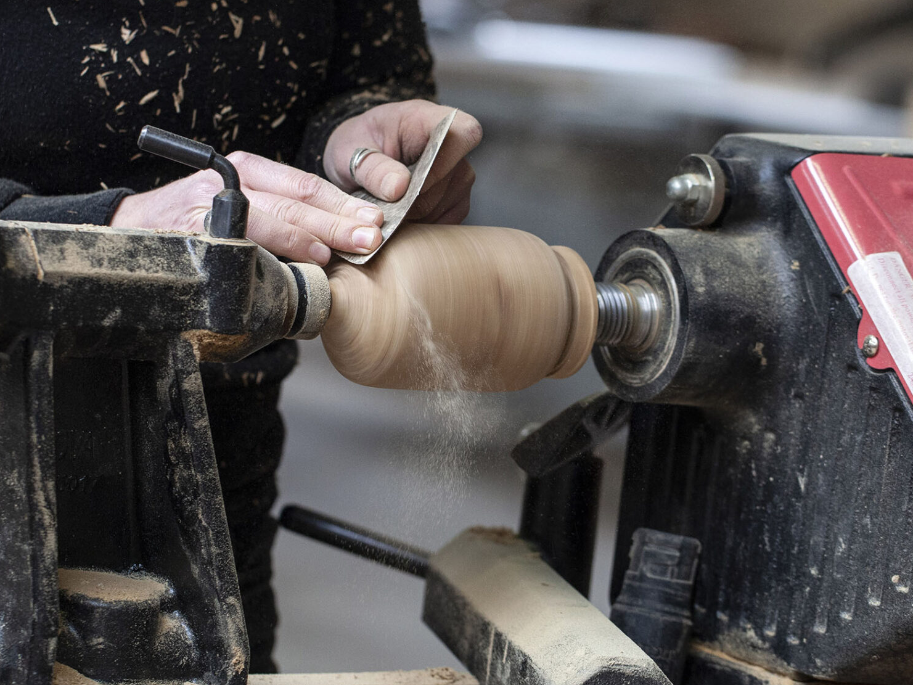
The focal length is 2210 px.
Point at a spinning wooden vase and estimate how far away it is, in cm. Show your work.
Pixel: (461, 310)
Edge pixels: (325, 323), (597, 304)
Span in the image = sqrt((597 - 325)^2 + (323 - 304)^2) = 273 px
True span: about 15.2 cm
Distance = focal length * true span / span in the image = 2210 * 15.2 / 273 = 123.0 cm
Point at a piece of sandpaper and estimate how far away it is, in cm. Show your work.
Pixel: (412, 188)
Edge pixels: (355, 262), (456, 110)
Span in the image = sqrt((456 - 355)^2 + (262 - 110)^2) = 182 px
True span: about 10.4 cm
Distance = focal length * true span / span in the image = 2210 * 10.4 / 182 = 126.3 cm
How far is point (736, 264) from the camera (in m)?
1.26
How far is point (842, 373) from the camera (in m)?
1.22
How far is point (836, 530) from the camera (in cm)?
120.5
